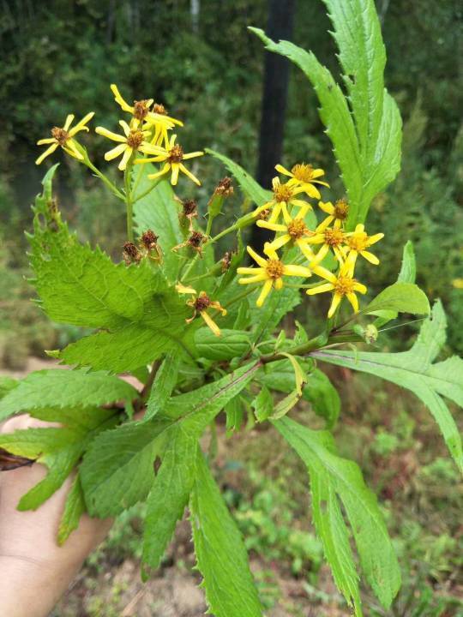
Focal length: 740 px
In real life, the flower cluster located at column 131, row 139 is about 6.9 cm long.
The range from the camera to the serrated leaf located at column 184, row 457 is 32.0 cm.
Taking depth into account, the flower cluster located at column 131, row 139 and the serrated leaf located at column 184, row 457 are 13.6 cm apart.
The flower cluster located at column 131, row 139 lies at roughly 30.2 cm from the camera.
